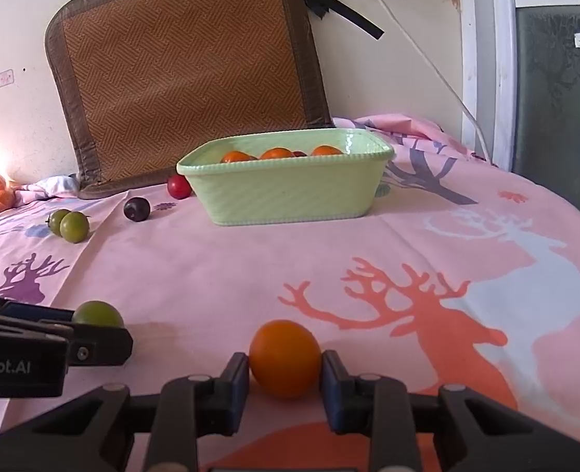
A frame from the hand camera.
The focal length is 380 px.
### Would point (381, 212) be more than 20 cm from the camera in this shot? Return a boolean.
true

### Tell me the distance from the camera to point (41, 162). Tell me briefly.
Maybe 53 cm.

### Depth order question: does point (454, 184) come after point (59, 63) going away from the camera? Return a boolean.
false

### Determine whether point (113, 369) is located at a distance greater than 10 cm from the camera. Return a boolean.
true

